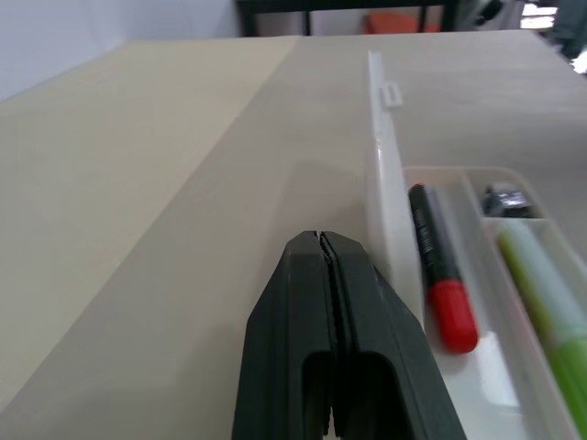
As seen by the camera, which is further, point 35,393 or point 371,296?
point 35,393

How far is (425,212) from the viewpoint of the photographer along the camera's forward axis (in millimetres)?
217

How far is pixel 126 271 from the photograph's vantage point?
215 millimetres

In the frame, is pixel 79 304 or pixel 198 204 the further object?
pixel 198 204

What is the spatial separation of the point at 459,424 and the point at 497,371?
127mm

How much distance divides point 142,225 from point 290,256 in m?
0.201

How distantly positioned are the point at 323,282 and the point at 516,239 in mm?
163

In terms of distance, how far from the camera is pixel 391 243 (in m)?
0.083

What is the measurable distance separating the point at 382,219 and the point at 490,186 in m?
0.184

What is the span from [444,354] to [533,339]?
0.038 meters

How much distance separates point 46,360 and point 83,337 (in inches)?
0.68

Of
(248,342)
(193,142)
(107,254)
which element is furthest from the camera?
(193,142)

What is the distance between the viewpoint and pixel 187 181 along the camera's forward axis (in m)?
0.290

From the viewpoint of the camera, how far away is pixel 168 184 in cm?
28.9

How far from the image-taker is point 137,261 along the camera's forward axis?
0.221 meters

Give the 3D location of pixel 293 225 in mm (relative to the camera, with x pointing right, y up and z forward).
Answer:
(0, -2, 234)

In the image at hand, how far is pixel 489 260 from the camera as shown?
0.652 ft

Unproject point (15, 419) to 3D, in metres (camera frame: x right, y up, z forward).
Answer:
(-0.117, -0.083, 0.151)

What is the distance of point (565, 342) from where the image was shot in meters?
0.143

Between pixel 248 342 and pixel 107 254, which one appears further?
pixel 107 254

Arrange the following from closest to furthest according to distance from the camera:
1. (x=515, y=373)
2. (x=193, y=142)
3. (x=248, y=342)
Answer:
1. (x=248, y=342)
2. (x=515, y=373)
3. (x=193, y=142)

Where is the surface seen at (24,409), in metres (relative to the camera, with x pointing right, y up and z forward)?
(-0.115, -0.081, 0.153)

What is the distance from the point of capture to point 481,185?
0.826 feet
